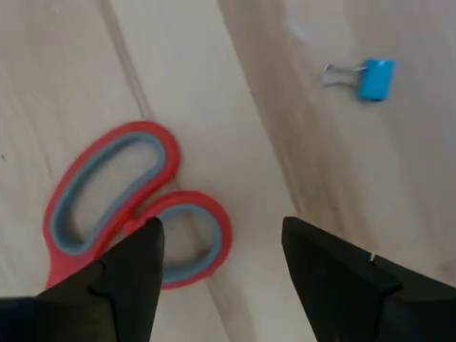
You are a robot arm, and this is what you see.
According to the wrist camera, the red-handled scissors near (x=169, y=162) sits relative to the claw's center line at 1.6 cm up.
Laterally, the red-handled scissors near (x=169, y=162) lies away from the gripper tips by 2.0 cm to the left.
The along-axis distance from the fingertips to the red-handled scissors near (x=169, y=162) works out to 2.5 cm.
